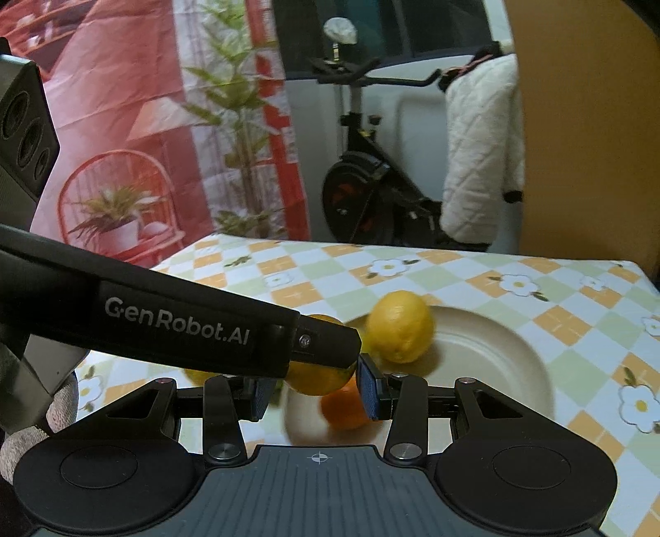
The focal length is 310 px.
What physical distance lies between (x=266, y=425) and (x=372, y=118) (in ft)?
3.78

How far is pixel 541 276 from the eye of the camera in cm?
32.6

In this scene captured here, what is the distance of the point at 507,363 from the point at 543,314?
0.11 meters

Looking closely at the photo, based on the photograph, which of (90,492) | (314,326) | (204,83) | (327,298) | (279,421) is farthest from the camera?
(204,83)

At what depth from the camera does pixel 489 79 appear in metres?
0.52

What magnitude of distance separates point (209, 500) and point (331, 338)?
80mm

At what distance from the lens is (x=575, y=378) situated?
0.605 feet

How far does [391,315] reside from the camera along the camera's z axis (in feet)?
0.75

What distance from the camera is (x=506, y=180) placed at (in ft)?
2.04

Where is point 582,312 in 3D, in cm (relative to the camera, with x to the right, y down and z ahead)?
(29.5, 2.6, 24.8)

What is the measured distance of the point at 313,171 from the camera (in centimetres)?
153.8

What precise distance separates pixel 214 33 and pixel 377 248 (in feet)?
3.20

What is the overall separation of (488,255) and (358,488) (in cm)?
43.8

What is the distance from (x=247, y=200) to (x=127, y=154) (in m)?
0.47

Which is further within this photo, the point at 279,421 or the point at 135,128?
the point at 135,128

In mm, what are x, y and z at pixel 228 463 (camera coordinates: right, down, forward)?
(-19, 36, 55)

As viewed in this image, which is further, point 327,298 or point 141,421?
point 327,298

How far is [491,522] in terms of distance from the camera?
32 mm

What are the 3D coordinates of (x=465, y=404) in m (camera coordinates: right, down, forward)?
(0.040, 0.031, 0.073)

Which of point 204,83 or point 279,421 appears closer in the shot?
point 279,421

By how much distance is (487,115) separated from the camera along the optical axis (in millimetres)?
544

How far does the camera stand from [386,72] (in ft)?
3.77

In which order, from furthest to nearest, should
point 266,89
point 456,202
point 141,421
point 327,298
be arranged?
point 266,89, point 456,202, point 327,298, point 141,421
